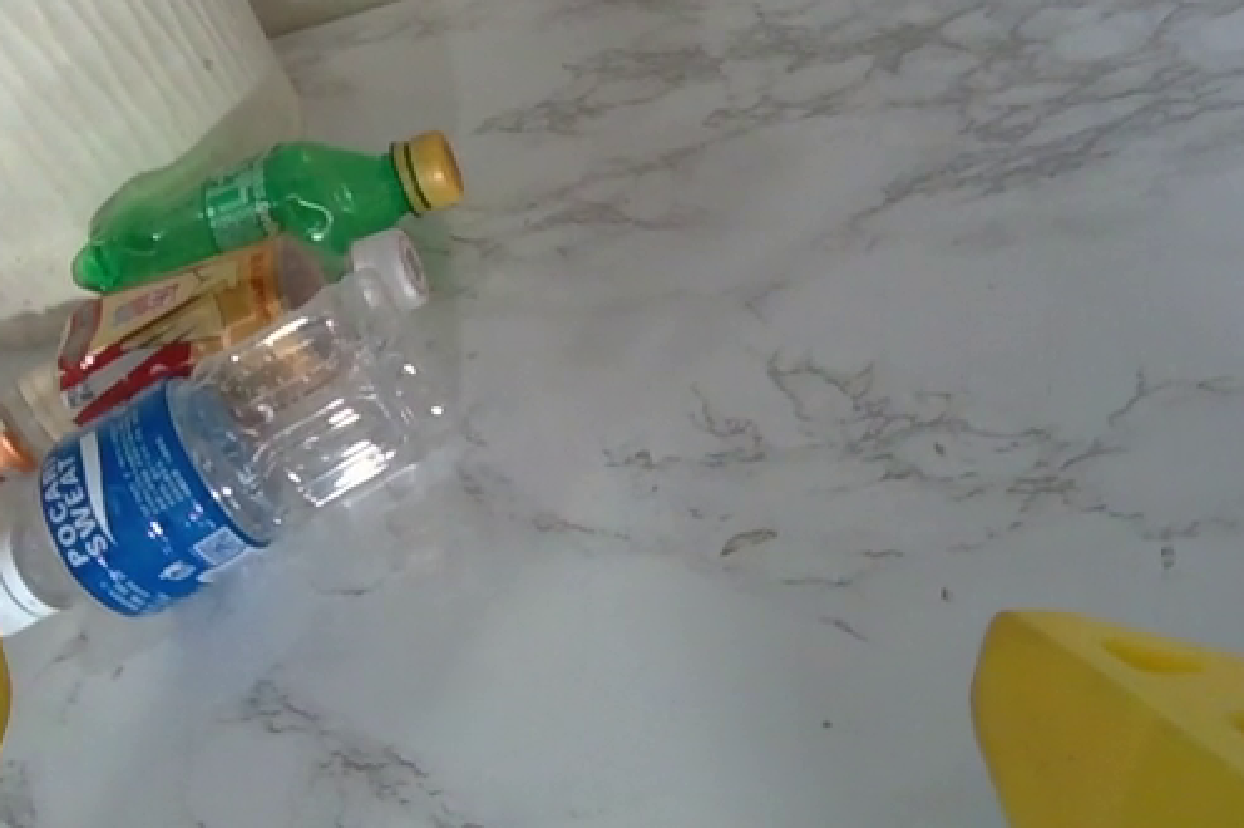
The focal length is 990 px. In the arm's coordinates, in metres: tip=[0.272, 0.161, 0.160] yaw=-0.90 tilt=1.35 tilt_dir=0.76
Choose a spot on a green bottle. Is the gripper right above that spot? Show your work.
Green bottle: at (247, 201)
Spot straight below the gripper: below the image
Gap right in the image ~ -0.137 m
Gap up in the image ~ 0.268 m
Image right, in the arm's axes = (cos(yaw), sin(yaw)) = (cos(-0.90), sin(-0.90)) = (0.622, -0.783)
Image up, in the arm's axes = (-sin(yaw), cos(yaw)) = (0.783, 0.622)
Move = gap right * image right + gap up * image up = -0.137 * (0.622, -0.783) + 0.268 * (0.783, 0.622) = (0.125, 0.274) m
New position = tip + move = (0.272, 0.161) + (0.125, 0.274) = (0.397, 0.435) m
Distance to move = sqrt(0.125**2 + 0.274**2) = 0.301 m
Lined up (within 0.02 m)? 0.301 >= 0.02, so no
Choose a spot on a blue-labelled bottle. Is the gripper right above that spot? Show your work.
Blue-labelled bottle: at (186, 472)
Spot straight below the gripper: below the image
Gap right in the image ~ -0.133 m
Gap up in the image ~ 0.137 m
Image right, in the arm's axes = (cos(yaw), sin(yaw)) = (cos(-0.90), sin(-0.90)) = (0.622, -0.783)
Image up, in the arm's axes = (-sin(yaw), cos(yaw)) = (0.783, 0.622)
Move = gap right * image right + gap up * image up = -0.133 * (0.622, -0.783) + 0.137 * (0.783, 0.622) = (0.025, 0.189) m
New position = tip + move = (0.272, 0.161) + (0.025, 0.189) = (0.297, 0.350) m
Distance to move = sqrt(0.025**2 + 0.189**2) = 0.191 m
Lined up (within 0.02 m)? 0.191 >= 0.02, so no
